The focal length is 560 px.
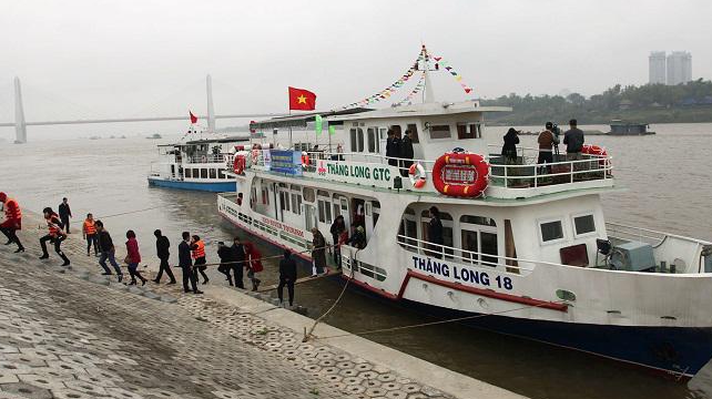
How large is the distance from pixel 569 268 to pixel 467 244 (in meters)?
2.48

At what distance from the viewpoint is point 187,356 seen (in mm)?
8078

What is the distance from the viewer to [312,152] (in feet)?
52.1

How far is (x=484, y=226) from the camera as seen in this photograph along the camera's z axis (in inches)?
412

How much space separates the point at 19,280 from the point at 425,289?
7147mm

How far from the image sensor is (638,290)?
814 centimetres

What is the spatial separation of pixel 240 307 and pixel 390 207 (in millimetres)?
3662

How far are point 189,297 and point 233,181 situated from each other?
27822 mm

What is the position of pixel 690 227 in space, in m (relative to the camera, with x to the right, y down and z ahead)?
(13.11, 1.11, 21.33)

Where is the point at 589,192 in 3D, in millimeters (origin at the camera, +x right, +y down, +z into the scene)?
(4280, -131, 10075)

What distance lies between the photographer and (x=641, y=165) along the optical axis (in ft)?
138

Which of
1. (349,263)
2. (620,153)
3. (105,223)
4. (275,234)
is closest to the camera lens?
(349,263)

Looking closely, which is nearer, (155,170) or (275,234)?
(275,234)

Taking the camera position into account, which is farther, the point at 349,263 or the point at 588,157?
the point at 349,263

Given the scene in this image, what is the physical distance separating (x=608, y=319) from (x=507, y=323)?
6.14 ft

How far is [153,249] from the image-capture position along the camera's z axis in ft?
71.2

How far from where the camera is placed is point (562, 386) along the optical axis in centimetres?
912

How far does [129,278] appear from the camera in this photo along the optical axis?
45.2 ft

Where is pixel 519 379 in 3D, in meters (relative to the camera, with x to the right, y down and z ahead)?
(2.78, 3.06, 9.44)

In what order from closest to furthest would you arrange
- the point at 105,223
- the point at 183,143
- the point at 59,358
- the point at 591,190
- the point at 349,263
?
the point at 59,358, the point at 591,190, the point at 349,263, the point at 105,223, the point at 183,143

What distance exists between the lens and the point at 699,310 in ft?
25.7

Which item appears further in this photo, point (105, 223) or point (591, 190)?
point (105, 223)

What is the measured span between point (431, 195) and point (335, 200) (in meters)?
4.37
